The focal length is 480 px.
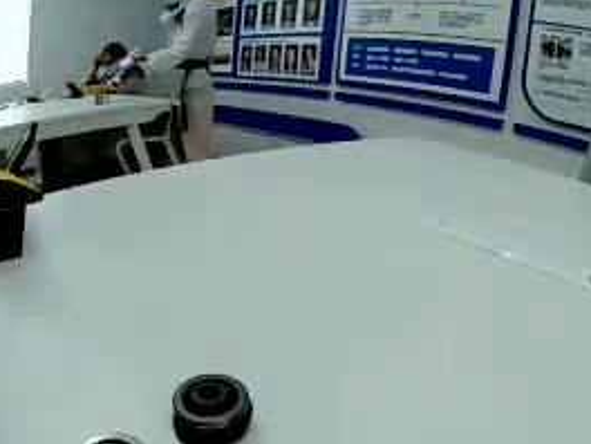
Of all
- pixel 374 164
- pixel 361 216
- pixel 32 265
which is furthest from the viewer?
pixel 374 164

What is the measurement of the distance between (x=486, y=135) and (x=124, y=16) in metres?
3.458

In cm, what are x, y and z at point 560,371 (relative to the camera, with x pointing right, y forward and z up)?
(18.0, 27.6, -10.1)

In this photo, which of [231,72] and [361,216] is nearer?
[361,216]

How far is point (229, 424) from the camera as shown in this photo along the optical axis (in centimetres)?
21.7

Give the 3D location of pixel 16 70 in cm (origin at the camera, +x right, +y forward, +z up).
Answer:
(-248.3, 348.7, 136.3)

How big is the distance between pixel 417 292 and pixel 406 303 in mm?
26

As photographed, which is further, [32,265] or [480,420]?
[32,265]

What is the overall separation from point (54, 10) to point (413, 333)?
4400 mm

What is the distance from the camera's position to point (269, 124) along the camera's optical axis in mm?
3525

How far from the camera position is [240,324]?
337mm

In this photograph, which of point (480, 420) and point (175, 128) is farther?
point (175, 128)

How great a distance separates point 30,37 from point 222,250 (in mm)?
4124

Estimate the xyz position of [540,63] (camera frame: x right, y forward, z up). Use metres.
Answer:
(1.100, 1.928, 0.782)

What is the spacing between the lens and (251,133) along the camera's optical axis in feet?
12.200

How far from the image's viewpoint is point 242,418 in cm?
22.4

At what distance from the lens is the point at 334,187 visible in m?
0.712

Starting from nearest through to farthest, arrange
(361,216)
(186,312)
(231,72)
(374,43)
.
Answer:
(186,312) → (361,216) → (374,43) → (231,72)

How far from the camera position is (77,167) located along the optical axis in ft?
7.609

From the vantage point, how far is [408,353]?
303 millimetres

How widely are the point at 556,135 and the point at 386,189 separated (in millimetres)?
1675

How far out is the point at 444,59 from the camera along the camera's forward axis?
231.9 centimetres

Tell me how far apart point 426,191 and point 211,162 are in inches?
15.26
